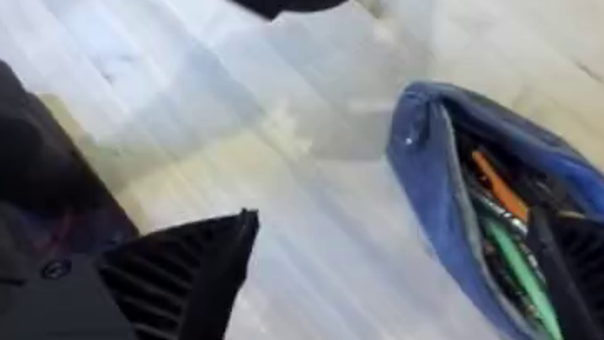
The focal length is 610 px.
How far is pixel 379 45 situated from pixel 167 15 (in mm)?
221

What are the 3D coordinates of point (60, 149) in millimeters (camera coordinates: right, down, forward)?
(-211, -19, 577)

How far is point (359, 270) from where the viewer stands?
1.603ft

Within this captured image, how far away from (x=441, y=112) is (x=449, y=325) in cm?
16.3

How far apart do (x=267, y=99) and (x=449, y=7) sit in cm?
19.0

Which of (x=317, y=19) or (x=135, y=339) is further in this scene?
(x=317, y=19)

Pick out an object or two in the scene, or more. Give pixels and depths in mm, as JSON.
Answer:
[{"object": "bag", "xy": [427, 152], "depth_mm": 439}]

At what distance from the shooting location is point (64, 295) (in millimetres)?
139

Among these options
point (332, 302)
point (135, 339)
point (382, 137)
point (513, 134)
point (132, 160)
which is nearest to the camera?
point (135, 339)

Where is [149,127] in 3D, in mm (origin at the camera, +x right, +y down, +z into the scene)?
(-140, -40, 592)

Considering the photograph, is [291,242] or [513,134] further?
[291,242]

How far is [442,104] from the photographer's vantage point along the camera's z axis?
0.431 meters

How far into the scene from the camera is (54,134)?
0.588 metres

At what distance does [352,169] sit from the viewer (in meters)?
0.524

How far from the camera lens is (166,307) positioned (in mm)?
143

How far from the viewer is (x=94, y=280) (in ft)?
0.469

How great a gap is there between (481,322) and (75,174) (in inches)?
14.78

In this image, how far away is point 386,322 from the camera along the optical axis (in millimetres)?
468
